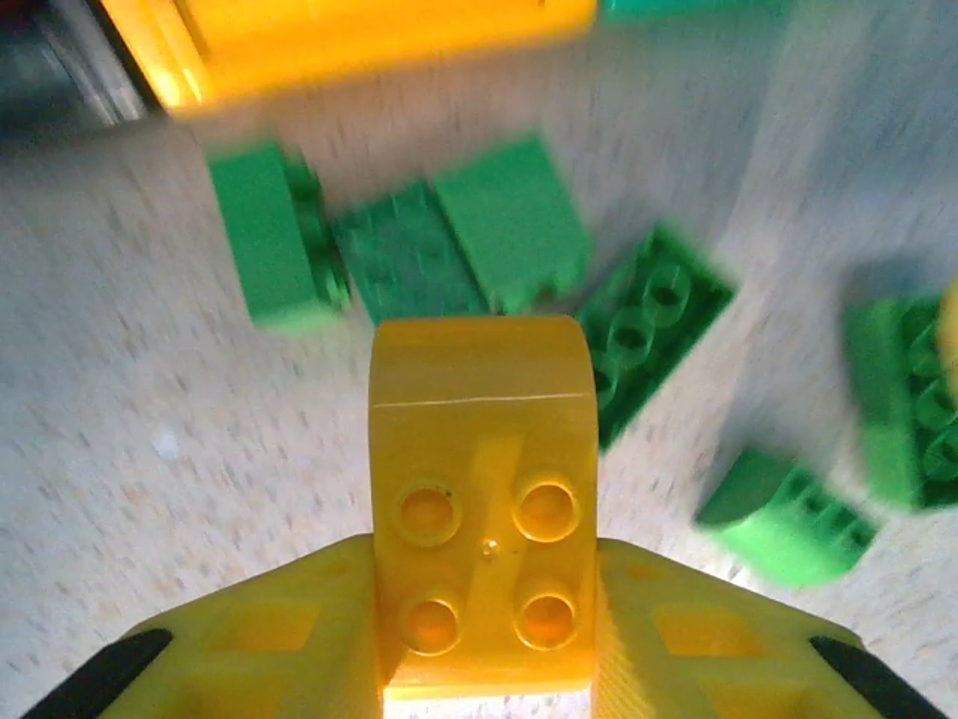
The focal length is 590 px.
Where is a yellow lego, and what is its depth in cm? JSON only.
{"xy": [484, 441], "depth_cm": 8.0}
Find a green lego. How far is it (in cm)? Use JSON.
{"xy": [770, 513], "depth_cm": 16.2}
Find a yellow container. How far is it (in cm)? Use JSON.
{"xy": [201, 51], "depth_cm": 14.3}
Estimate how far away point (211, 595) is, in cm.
7.0
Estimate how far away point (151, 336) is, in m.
0.182
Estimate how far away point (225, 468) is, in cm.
18.3
